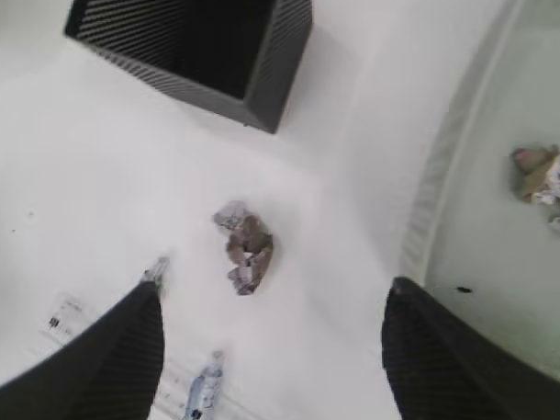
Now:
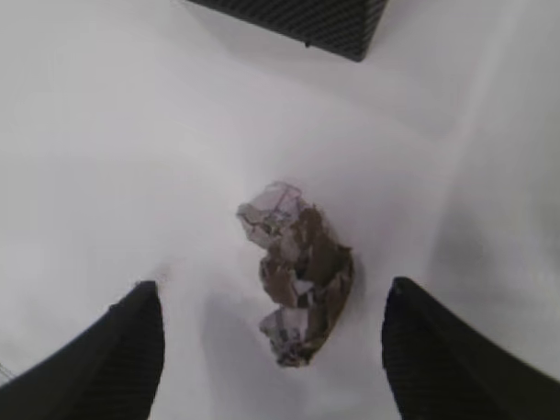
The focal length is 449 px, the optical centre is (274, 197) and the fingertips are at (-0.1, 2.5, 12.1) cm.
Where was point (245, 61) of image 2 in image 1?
[212, 134]
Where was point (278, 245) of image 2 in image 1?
[234, 235]
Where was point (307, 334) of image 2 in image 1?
[251, 278]
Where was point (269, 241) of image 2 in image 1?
[229, 233]
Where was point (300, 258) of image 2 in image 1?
[245, 241]
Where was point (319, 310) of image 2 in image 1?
[256, 266]
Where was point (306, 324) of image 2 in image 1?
[250, 274]
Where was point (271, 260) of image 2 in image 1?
[231, 243]
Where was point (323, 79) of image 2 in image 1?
[255, 144]
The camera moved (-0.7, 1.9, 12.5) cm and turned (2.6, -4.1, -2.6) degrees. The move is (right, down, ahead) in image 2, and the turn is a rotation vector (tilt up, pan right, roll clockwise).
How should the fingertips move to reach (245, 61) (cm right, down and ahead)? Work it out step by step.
Match in image 1: (212, 134)
Lens distortion: small
Corrected for the turn = (212, 134) rotated by (-2.6, 4.1, 2.6) degrees = (247, 153)
Shift in y = 153 - 61 = 92 px
Pixels from centre = 153 - 197 = -44 px
Depth = (focal length * move down - pixels from centre * move ahead) / shift = (449 * 1.9 - (-44) * 12.5) / 92 = (853.1 - (-550)) / 92 = 1403.1 / 92 = 15.3 cm
Right of the camera = (x - centre x) * depth / focal length = (245 - 274) * 15.3 / 449 = -1.0 cm
Down from the camera = (y - centre y) * depth / focal length = (61 - 197) * 15.3 / 449 = -4.6 cm
Offset = (right, down, depth) - fingertips = (-1.0, -4.6, 15.3) - (-0.1, 2.5, 12.1) = (-0.9, -7.1, 3.2) cm
If I closed now, would that point be between the fingertips? no
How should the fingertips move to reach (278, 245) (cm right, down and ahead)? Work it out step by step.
Match in image 1: (234, 235)
Lens distortion: small
Corrected for the turn = (234, 235) rotated by (-2.6, 4.1, 2.6) degrees = (264, 254)
Shift in x = 264 - 278 = -14 px
Pixels from centre = 264 - 274 = -10 px
Depth = (focal length * move right - pixels from centre * move ahead) / shift = (449 * (-0.7) - (-10) * 12.5) / (-14) = (-314.3 - (-125)) / (-14) = -189.3 / (-14) = 13.5 cm
Right of the camera = (x - centre x) * depth / focal length = (278 - 274) * 13.5 / 449 = 0.1 cm
Down from the camera = (y - centre y) * depth / focal length = (245 - 197) * 13.5 / 449 = 1.4 cm
Offset = (right, down, depth) - fingertips = (0.1, 1.4, 13.5) - (-0.1, 2.5, 12.1) = (0.2, -1.1, 1.4) cm
If I closed now, would that point be between the fingertips? no
